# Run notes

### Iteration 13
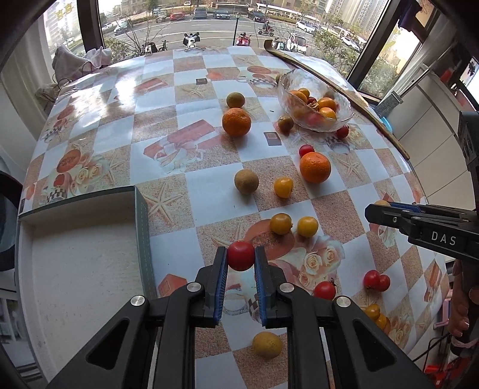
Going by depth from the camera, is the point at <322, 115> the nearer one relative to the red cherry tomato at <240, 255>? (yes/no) no
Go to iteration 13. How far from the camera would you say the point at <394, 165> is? 0.268 metres

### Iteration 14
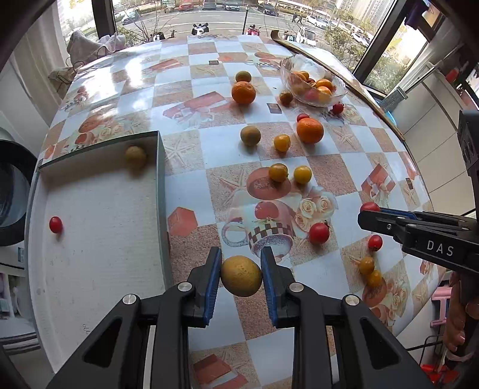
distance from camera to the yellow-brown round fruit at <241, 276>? 0.103 metres
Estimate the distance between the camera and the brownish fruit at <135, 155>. 0.173 metres
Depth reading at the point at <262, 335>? 0.150 metres
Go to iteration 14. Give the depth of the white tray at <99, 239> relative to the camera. 0.154 metres
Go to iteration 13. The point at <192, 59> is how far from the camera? 0.301 metres
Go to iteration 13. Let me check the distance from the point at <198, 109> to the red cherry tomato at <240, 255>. 0.221 metres
